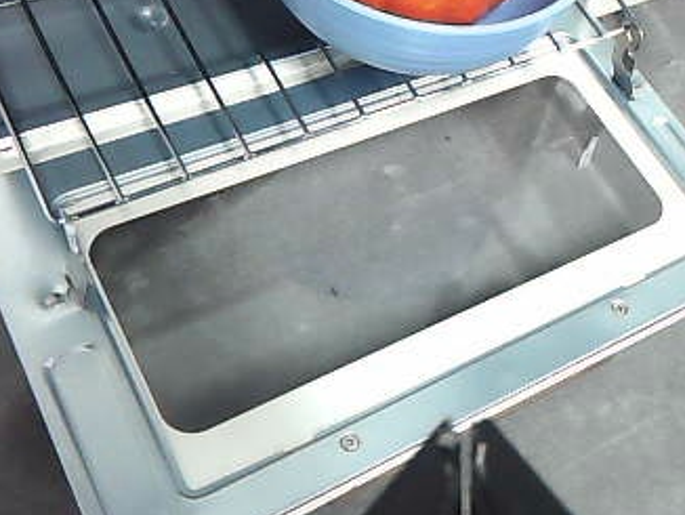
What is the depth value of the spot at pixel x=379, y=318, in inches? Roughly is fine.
16 in

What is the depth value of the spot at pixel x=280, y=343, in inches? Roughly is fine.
16 in

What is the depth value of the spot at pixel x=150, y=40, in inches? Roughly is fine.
17 in

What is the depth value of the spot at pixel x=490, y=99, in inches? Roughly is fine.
19 in

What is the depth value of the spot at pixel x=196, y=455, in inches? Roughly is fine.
13 in

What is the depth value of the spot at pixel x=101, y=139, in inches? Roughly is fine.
15 in

